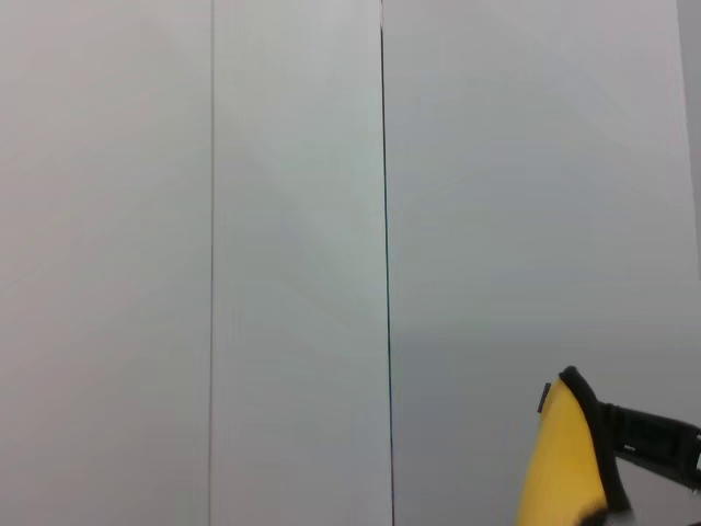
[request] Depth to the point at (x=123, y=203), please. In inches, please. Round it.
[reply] 20 inches
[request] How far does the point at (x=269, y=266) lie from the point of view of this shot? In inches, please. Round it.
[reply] 27 inches
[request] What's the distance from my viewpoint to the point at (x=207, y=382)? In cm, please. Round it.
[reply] 57 centimeters
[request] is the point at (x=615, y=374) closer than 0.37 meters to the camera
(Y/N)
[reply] N
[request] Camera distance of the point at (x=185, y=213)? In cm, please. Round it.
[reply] 58 centimeters
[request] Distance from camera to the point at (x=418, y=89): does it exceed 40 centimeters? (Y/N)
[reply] Y
